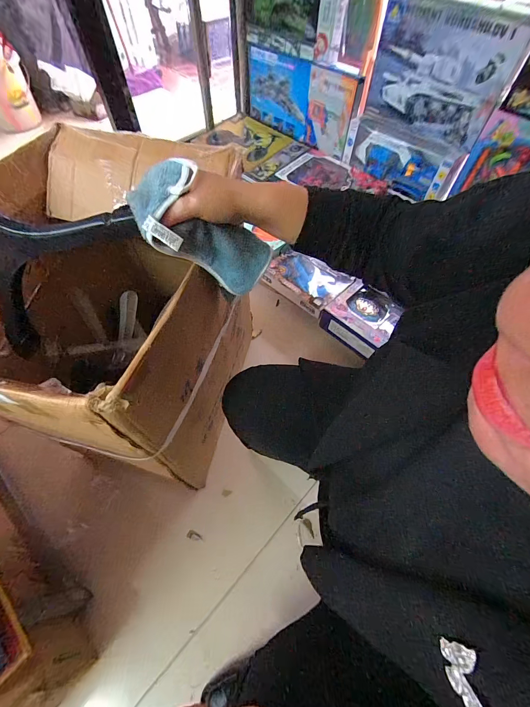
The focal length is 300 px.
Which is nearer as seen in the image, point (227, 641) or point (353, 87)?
point (227, 641)

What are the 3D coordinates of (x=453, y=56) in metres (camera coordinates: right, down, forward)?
(0.676, -1.062, 1.081)

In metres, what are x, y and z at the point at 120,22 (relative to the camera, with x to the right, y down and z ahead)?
(-0.906, -2.069, 1.889)

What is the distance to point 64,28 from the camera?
69.52 inches

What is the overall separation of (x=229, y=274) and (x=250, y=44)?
172.4 centimetres

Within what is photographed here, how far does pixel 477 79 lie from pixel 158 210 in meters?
1.42

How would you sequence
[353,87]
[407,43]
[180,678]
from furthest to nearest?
1. [353,87]
2. [407,43]
3. [180,678]

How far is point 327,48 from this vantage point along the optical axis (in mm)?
1392

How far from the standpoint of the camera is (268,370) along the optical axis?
1.908 ft

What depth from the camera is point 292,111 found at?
1.58m

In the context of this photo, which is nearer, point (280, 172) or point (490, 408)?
point (490, 408)

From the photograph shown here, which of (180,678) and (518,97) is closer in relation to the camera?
(180,678)

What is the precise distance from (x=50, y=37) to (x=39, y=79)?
23.9 cm

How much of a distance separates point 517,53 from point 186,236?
1.39m

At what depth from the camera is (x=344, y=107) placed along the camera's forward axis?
1369mm

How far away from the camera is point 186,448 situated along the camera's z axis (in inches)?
27.58

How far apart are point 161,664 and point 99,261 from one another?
2.965ft

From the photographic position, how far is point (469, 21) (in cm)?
103.1

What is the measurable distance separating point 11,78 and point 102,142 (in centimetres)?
188.0

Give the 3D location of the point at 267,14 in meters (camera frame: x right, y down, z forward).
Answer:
(0.011, -1.572, 1.400)

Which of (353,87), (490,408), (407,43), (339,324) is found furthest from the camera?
(353,87)

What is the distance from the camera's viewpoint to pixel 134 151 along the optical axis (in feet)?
1.93

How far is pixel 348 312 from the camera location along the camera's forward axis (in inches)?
37.96
